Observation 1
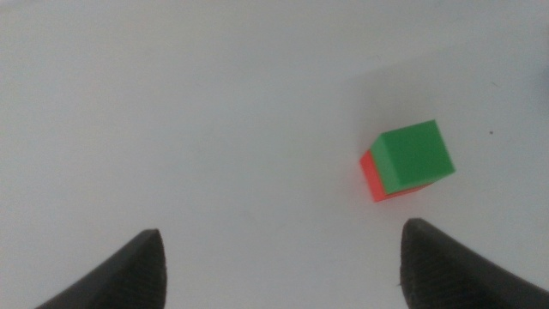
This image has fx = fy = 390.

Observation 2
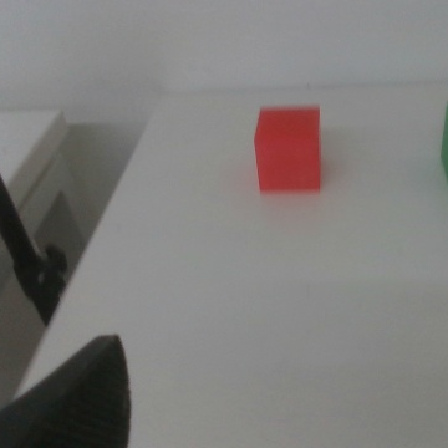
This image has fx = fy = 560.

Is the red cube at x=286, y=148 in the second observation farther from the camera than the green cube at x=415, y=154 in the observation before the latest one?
yes

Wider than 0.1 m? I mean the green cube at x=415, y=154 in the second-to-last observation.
no

